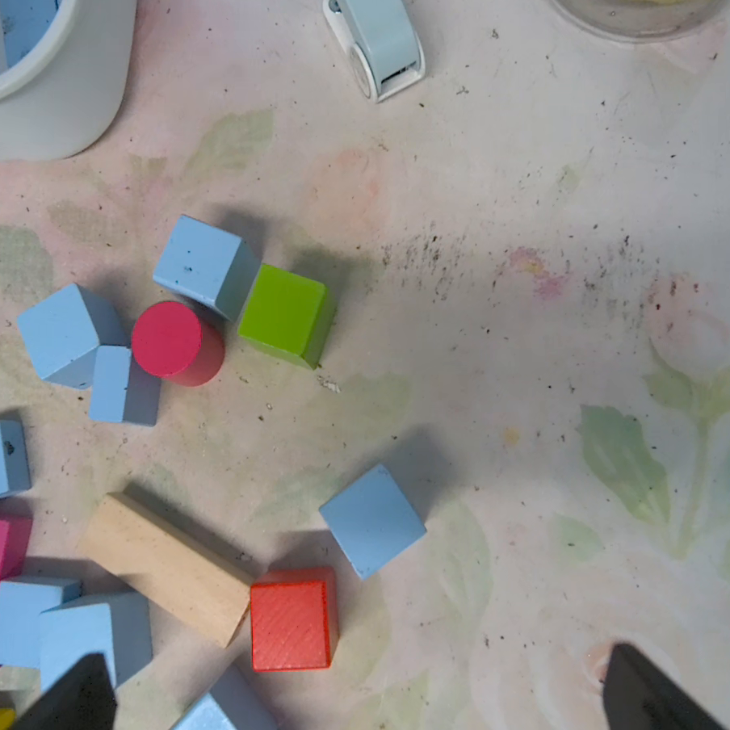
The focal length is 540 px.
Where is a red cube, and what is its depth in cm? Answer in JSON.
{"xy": [292, 596], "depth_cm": 20.5}
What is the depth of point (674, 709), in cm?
7.6
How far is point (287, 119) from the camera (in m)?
0.270
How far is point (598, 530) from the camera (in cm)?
22.7
